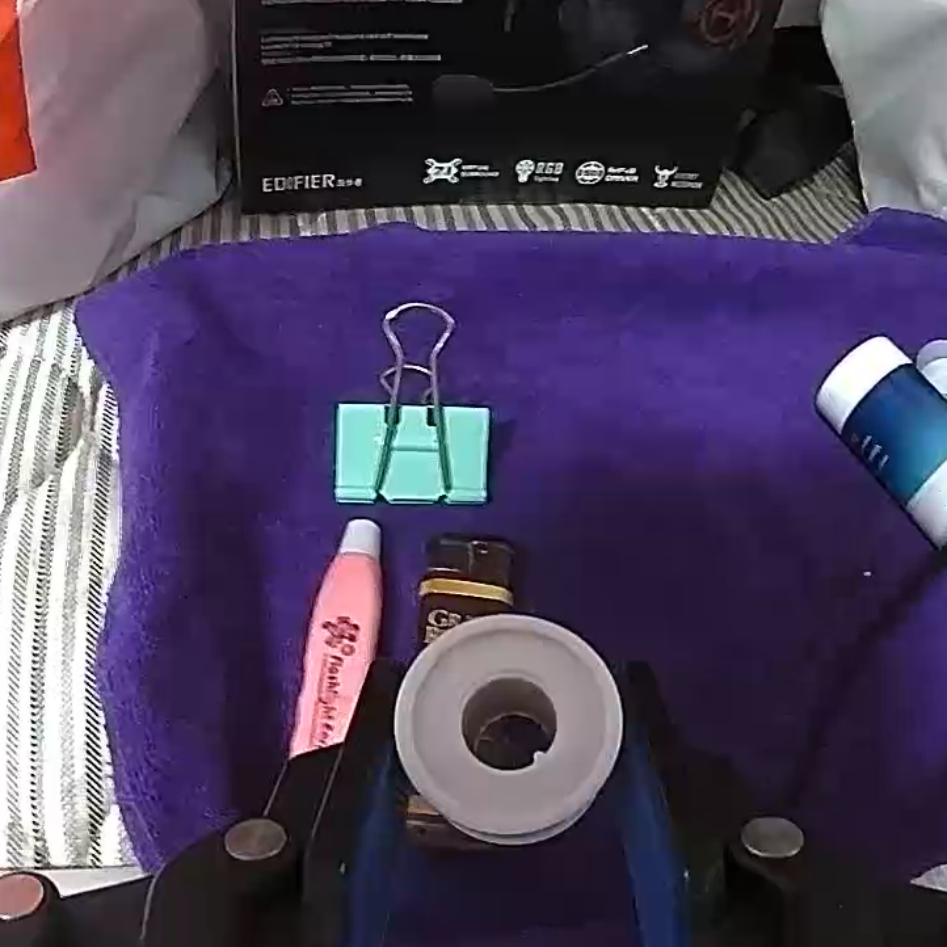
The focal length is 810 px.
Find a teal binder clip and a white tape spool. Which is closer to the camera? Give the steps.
Teal binder clip: pixel (402, 454), depth ~ 21.6 cm
White tape spool: pixel (504, 673), depth ~ 10.2 cm
Compare the depths: 10.2 < 21.6
Answer: white tape spool
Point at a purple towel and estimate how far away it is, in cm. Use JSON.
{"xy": [686, 513], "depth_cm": 23.4}
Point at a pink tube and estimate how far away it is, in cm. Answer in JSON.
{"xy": [350, 597], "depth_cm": 18.9}
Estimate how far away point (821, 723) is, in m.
0.20
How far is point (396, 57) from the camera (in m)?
0.26
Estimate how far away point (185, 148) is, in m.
0.26
